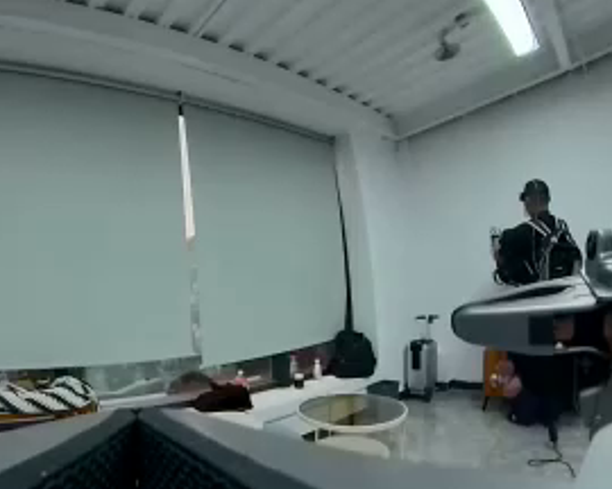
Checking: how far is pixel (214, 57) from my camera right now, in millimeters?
2183 mm
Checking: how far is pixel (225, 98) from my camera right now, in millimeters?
2480 mm
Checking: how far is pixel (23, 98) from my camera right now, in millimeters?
1373 mm
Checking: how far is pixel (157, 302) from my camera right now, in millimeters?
1853 mm
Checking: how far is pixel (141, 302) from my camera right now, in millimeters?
1774 mm
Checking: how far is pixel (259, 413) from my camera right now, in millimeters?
2095 mm
